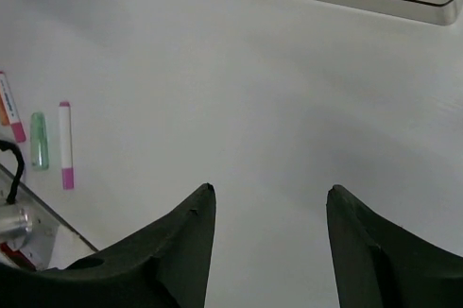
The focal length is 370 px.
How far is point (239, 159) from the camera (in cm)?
39.1
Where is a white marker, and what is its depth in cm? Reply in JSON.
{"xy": [64, 106], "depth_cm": 51.5}
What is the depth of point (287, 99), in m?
0.362
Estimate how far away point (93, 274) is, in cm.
6.4
